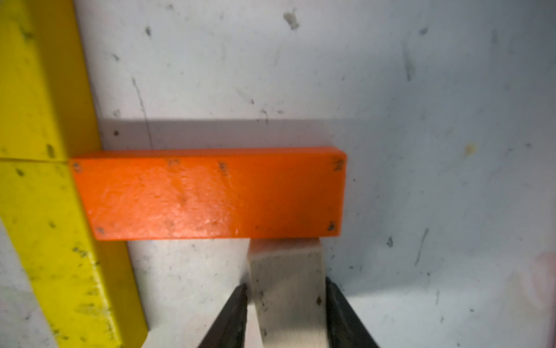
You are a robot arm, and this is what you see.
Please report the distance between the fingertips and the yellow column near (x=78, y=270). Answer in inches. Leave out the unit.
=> 3.2
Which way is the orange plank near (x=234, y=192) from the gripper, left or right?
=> left
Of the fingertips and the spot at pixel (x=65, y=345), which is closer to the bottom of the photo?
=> the spot at pixel (x=65, y=345)
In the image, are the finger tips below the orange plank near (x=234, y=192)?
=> yes
